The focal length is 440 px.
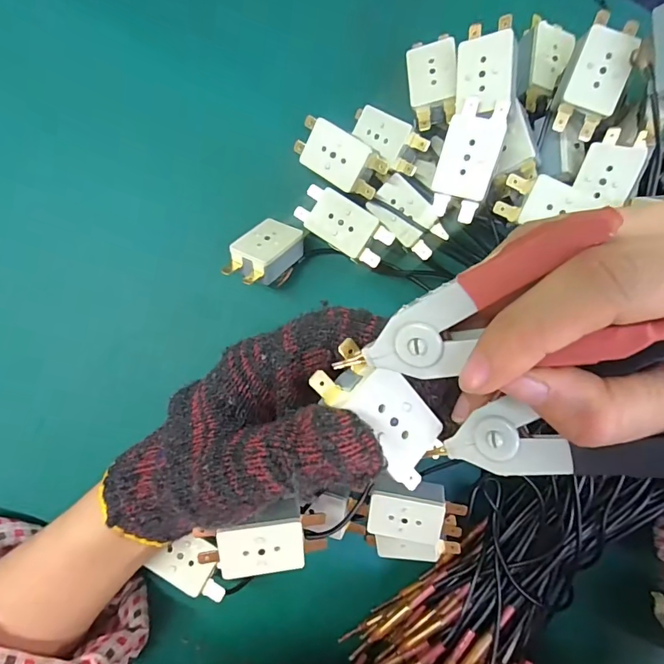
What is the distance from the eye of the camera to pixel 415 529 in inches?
9.01

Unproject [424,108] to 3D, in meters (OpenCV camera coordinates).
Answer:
(0.052, -0.126, 0.247)

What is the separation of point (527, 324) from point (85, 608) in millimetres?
245

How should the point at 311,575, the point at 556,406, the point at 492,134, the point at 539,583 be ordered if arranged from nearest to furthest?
the point at 556,406 < the point at 492,134 < the point at 539,583 < the point at 311,575

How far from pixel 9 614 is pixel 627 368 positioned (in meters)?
0.28

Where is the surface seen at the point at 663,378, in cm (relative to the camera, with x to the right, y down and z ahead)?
(9.1, 1.3, 12.1)

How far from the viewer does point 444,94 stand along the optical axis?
24.3 cm

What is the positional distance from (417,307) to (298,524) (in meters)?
0.12

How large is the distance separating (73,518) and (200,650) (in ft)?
0.42

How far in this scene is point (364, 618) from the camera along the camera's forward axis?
270 mm

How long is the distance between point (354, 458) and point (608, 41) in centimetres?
24.3

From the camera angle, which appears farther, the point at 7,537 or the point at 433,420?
the point at 7,537

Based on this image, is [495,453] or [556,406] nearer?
[556,406]

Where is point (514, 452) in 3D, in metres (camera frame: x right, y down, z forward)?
(0.059, 0.039, 0.143)

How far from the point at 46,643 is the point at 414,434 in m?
0.21

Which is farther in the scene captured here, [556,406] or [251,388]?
[251,388]

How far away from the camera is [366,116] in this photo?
10.48 inches

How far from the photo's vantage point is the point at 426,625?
25.1 cm

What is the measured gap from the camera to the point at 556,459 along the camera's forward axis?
13.5 centimetres

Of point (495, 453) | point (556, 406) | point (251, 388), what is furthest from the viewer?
point (251, 388)

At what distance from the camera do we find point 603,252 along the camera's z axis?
0.332 feet

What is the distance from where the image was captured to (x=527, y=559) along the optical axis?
0.24 m

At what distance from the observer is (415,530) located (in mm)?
229
